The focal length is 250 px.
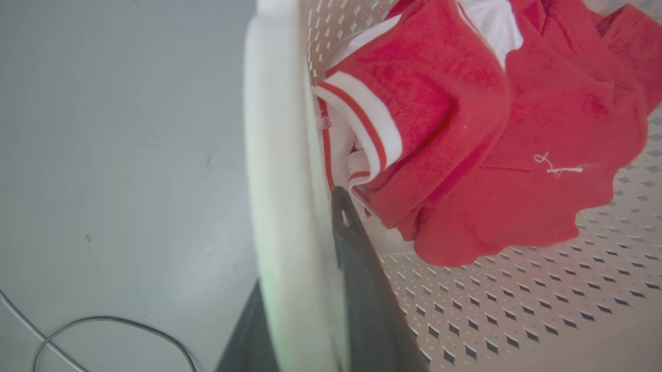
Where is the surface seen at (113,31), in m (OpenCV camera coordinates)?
(-0.338, -0.230, 0.375)

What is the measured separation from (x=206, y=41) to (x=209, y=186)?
0.227m

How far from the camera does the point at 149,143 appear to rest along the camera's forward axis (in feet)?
1.298

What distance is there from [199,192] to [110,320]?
0.289 meters

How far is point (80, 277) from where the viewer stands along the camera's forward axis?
416 mm

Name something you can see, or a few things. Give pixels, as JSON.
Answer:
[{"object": "thin cable", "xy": [114, 319]}]

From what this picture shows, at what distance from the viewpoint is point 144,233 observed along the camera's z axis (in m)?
0.412

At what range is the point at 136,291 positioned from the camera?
1.378ft

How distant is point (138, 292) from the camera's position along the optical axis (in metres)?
0.420

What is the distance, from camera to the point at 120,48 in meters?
0.378

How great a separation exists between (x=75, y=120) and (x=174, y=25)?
22.5 cm

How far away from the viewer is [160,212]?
16.05 inches

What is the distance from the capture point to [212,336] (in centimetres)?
43.0

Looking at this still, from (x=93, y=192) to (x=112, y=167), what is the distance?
0.185 ft

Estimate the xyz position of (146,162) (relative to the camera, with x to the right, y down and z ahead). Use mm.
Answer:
(-294, -26, 399)
